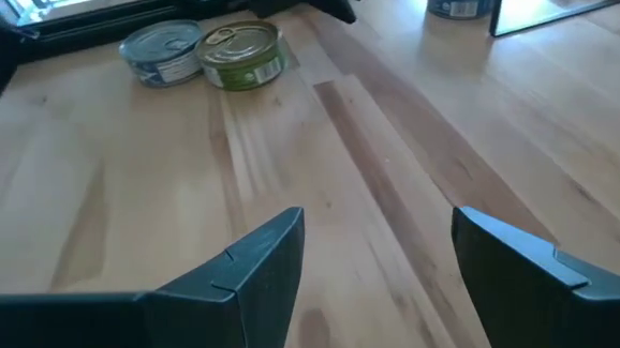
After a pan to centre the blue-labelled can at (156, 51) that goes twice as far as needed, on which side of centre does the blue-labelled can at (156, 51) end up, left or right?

right

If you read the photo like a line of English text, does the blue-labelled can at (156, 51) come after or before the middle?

before

